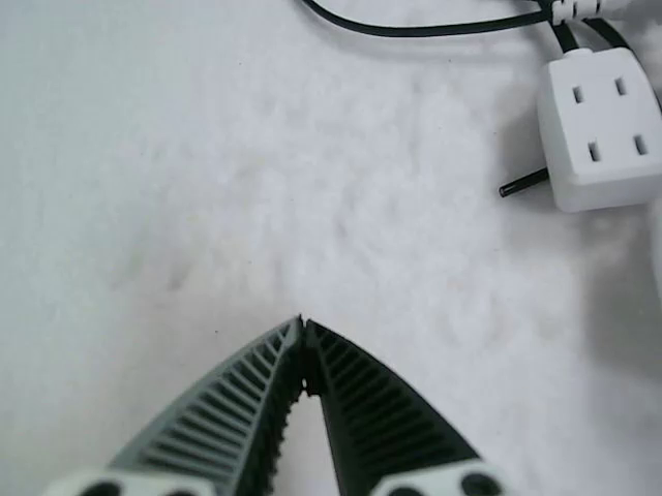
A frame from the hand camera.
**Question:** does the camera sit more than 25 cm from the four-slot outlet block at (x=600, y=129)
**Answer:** No

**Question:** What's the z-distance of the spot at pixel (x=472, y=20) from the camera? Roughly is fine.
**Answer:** 16 cm

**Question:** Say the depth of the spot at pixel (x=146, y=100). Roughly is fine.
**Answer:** 19 cm

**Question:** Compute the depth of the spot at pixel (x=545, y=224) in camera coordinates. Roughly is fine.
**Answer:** 14 cm

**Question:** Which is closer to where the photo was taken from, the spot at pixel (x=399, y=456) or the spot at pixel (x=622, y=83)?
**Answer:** The spot at pixel (x=399, y=456)

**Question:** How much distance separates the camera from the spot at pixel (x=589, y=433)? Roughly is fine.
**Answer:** 12 cm

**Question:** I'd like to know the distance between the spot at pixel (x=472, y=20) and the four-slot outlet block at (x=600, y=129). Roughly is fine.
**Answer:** 7 cm

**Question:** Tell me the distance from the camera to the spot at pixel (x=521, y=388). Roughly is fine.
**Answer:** 13 cm

